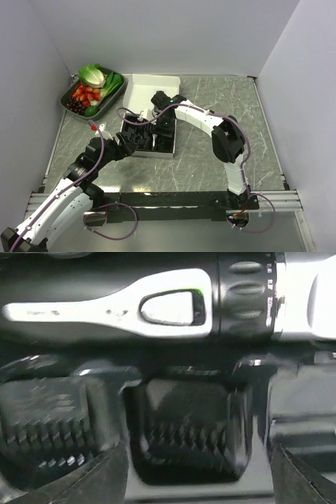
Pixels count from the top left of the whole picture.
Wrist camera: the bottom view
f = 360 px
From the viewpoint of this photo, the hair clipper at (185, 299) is 13 centimetres away.
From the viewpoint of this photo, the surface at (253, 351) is 14 centimetres away.
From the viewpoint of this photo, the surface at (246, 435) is 15 centimetres away.
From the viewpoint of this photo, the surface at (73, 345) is 15 centimetres away.
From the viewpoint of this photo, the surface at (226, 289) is 13 centimetres away.
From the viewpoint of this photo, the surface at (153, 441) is 16 centimetres away.
